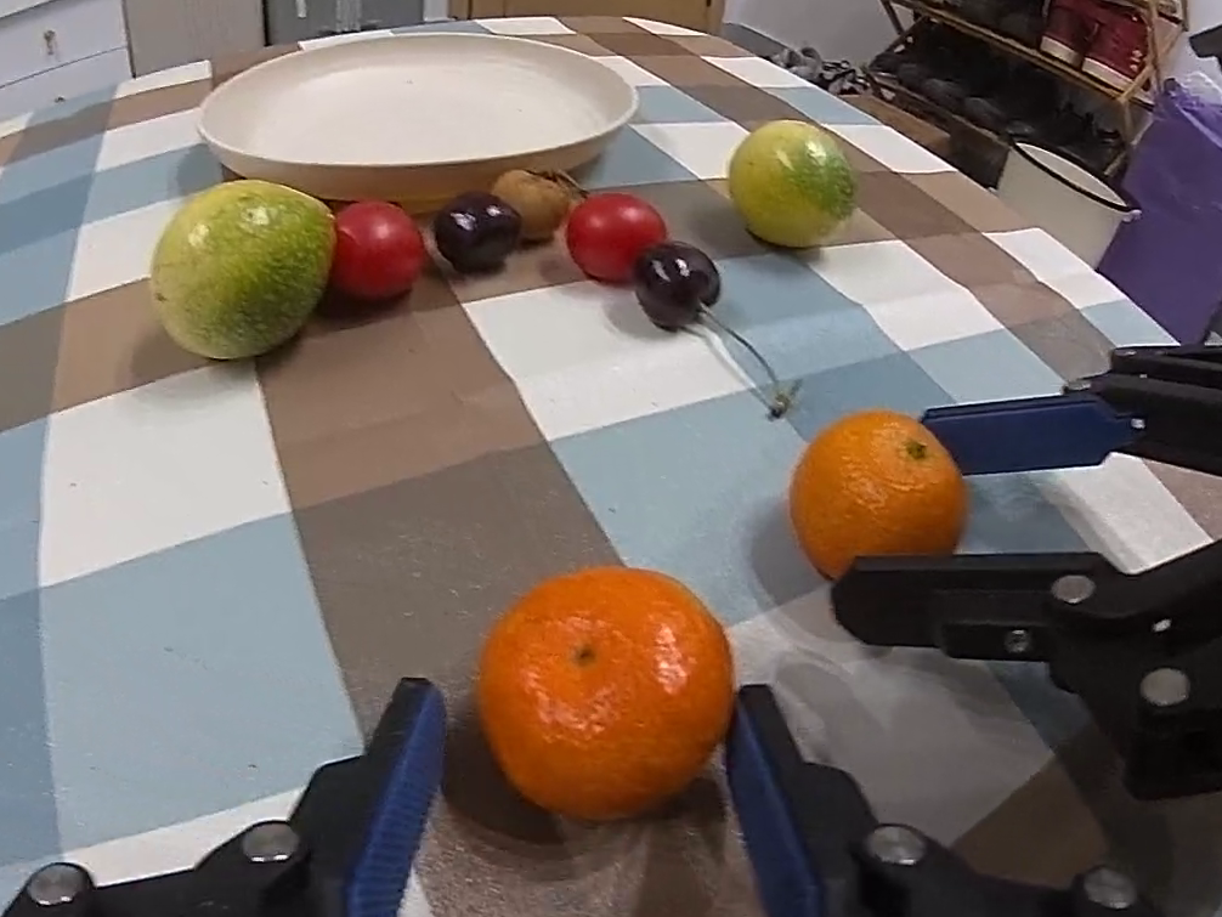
Measuring in pixels up from the bottom edge of the photo, is the greener fruit seen at [241, 262] at a lesser height than the orange seen at [605, 685]? no
After rotating the photo 90 degrees clockwise, is the orange seen at [605, 685] higher or lower than the greener fruit seen at [241, 262]? lower
Which direction would be a mistaken instruction for sliding from the orange seen at [605, 685] over to the greener fruit seen at [241, 262] in this image, right or left? right
If this photo were printed on thin paper and viewed from the printed side, on which side would the cream plate seen at [423, 120] be: right or left? left
If the cream plate seen at [423, 120] were shoved to the right across the picture, would it head toward the edge or the middle? the middle
